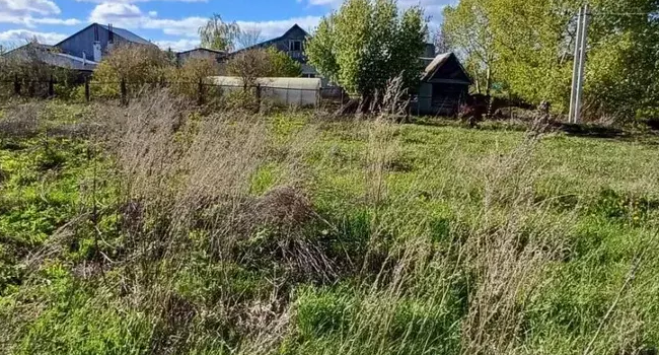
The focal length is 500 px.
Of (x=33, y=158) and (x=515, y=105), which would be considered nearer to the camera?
(x=33, y=158)

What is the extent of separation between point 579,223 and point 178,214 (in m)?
3.85

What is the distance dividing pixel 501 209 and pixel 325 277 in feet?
4.23

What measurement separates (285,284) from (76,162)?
520cm

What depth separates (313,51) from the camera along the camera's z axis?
88.0 ft

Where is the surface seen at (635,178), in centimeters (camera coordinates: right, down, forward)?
(495, 1, 767)

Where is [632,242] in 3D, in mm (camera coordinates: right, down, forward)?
(2811, 607, 4387)

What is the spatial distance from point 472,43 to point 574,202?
29.9 m

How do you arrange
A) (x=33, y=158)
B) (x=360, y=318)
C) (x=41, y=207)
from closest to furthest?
(x=360, y=318), (x=41, y=207), (x=33, y=158)

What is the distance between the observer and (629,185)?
6869mm

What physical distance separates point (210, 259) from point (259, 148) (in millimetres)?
1681

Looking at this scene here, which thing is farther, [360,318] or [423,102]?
[423,102]

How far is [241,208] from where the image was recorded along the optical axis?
386 cm

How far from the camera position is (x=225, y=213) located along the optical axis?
148 inches

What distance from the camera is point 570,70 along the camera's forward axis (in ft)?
73.9

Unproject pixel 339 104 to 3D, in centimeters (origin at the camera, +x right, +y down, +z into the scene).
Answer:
(38, -254, 1767)

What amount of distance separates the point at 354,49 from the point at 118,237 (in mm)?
20133

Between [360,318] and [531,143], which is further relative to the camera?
[531,143]

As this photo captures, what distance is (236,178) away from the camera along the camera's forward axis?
12.5 feet

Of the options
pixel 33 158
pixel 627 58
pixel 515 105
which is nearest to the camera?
pixel 33 158

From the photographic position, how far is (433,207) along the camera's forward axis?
5.15m

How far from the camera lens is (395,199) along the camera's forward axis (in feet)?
16.6

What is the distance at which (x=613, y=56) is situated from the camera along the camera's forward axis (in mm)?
20621
